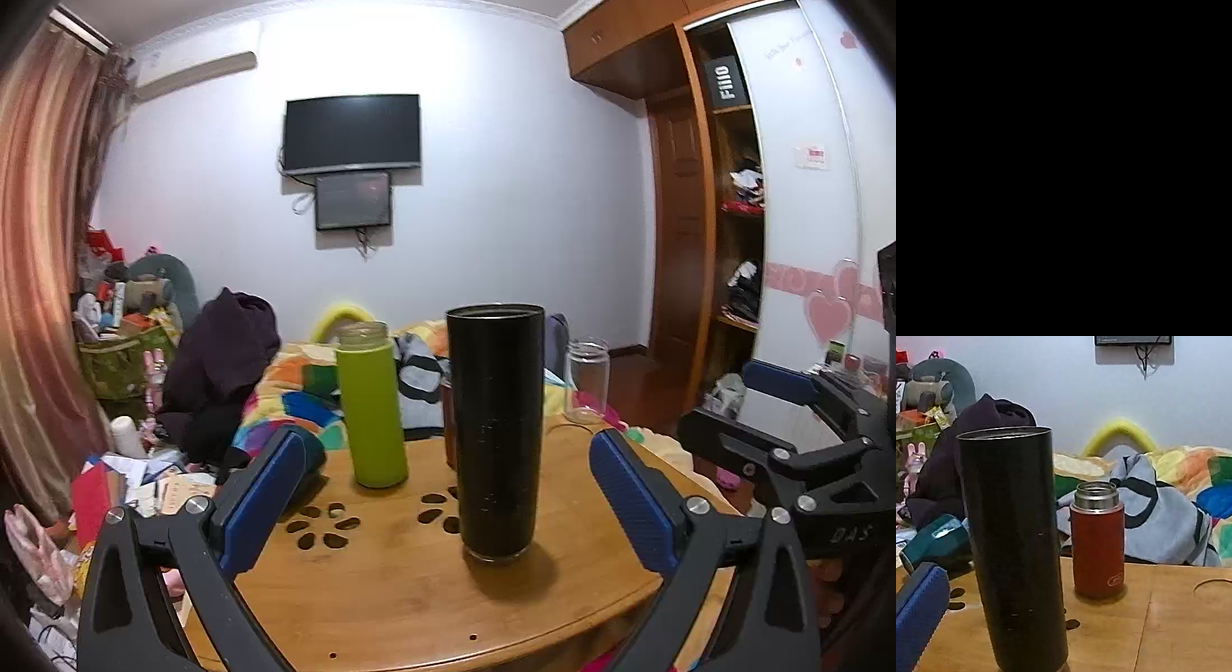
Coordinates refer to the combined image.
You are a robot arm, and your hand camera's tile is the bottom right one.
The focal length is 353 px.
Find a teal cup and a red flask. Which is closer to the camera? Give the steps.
Teal cup: pixel (937, 540), depth: about 41.7 cm
Red flask: pixel (1099, 540), depth: about 37.3 cm
Depths: 37.3 < 41.7
Closer to the camera: red flask
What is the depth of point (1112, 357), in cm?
180.8
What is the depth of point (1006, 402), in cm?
125.2
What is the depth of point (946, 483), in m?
1.100
